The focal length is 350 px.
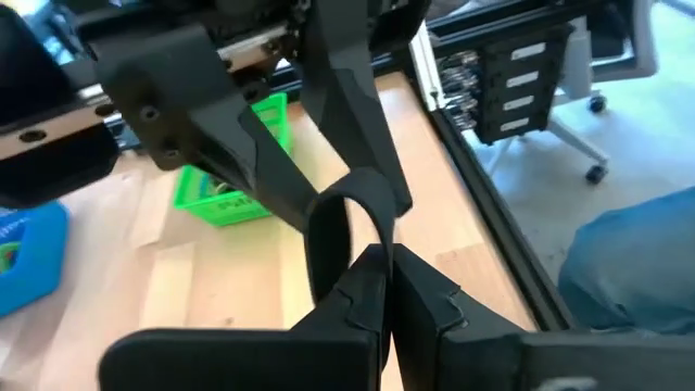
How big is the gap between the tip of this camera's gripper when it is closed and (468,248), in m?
0.217

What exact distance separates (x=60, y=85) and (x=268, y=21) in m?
0.069

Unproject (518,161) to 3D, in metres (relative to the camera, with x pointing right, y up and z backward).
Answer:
(0.655, 0.147, -1.367)

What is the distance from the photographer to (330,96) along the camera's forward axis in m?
0.127

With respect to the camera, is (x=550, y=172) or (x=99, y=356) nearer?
(x=99, y=356)

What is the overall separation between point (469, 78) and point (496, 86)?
0.042m

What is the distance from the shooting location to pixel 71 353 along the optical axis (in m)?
0.327

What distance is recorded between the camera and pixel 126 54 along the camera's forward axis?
0.090m

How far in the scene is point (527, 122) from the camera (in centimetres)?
58.2

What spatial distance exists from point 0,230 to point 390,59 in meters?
0.550

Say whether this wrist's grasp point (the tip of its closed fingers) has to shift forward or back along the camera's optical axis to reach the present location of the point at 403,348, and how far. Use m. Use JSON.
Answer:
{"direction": "back", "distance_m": 0.026}

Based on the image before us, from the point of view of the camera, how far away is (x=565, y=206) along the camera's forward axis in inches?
47.33

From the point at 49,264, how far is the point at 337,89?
42.9 centimetres

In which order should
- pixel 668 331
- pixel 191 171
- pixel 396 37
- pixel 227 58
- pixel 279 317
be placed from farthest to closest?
pixel 668 331
pixel 191 171
pixel 279 317
pixel 396 37
pixel 227 58

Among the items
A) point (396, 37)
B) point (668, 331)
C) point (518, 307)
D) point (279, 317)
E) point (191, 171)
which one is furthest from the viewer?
point (668, 331)

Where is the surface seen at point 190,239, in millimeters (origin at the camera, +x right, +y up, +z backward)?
(-175, -44, -383)

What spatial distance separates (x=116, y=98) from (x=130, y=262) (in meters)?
0.351

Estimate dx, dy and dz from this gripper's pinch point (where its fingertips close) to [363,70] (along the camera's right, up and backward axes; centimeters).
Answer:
(-0.6, 6.3, -1.0)

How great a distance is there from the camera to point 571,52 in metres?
0.854

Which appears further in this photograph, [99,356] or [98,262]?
[98,262]

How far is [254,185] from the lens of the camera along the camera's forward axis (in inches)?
4.33

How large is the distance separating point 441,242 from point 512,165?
1.194 meters

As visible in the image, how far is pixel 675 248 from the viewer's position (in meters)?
0.471

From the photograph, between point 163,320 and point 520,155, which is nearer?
point 163,320

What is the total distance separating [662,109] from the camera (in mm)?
1370

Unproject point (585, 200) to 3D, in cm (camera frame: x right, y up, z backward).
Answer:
(80.9, -0.5, -120.0)

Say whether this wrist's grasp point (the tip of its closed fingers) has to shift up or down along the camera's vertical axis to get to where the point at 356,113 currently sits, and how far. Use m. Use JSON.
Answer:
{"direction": "up", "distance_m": 0.047}
